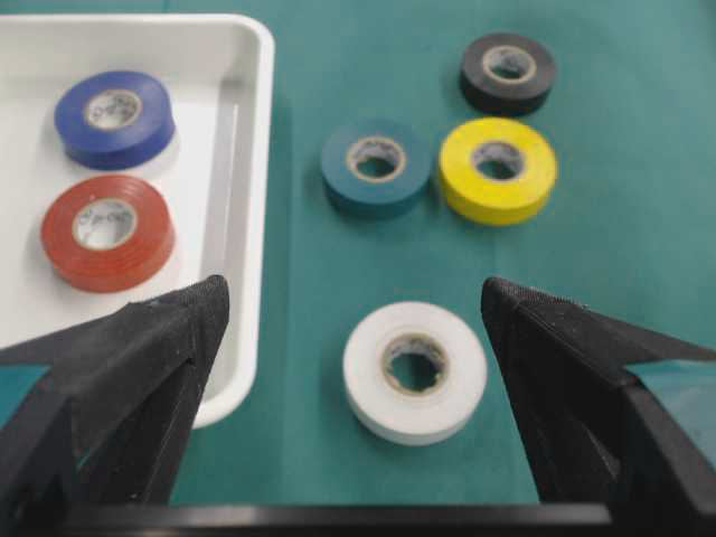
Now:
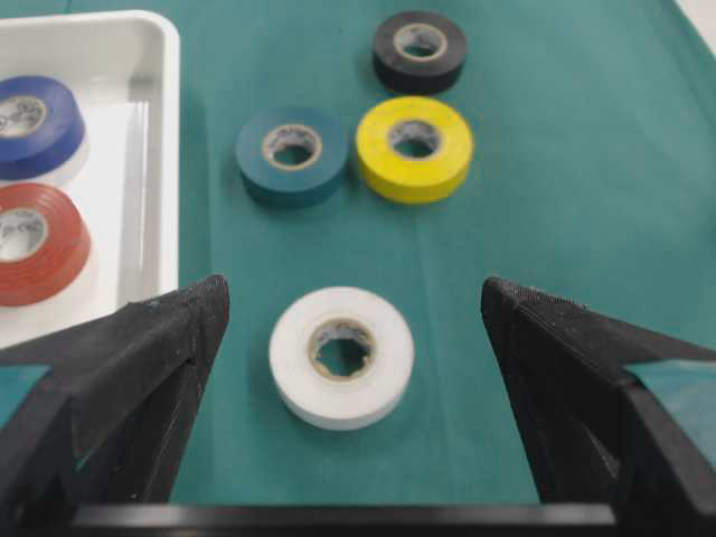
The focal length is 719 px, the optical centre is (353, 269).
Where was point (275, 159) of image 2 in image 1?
[358, 170]
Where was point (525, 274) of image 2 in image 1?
[601, 305]
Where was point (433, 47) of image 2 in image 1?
[521, 70]
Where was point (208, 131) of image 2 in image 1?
[294, 137]
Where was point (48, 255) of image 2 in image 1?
[136, 247]
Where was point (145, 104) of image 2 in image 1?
[235, 106]
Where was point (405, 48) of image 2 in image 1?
[493, 70]
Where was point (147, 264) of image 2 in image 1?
[228, 263]
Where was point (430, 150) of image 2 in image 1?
[512, 173]
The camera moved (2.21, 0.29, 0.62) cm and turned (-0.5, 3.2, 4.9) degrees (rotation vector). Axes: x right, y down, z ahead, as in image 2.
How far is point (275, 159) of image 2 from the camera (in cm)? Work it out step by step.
Match in image 1: (358, 170)
Lens distortion: small
With the camera's turn undone = (358, 170) rotated by (0.5, -3.2, -4.9) degrees = (309, 165)
Shift in x = 309 - 275 = 34 px
Pixels from centre = 309 - 353 = -44 px
Depth = (focal length · move right - pixels from centre · move ahead) / shift = (719 · 2.21 - (-44) · 0.62) / 34 = (1588.99 - (-27.28)) / 34 = 1616.27 / 34 = 47.5 cm
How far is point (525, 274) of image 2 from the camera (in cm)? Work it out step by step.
Match in image 1: (601, 305)
Lens distortion: small
With the camera's turn undone = (601, 305) rotated by (0.5, -3.2, -4.9) degrees = (559, 279)
Shift in x = 559 - 525 = 34 px
Pixels from centre = 559 - 353 = 206 px
Depth = (focal length · move right - pixels from centre · move ahead) / shift = (719 · 2.21 - 206 · 0.62) / 34 = (1588.99 - 127.72) / 34 = 1461.27 / 34 = 43.0 cm
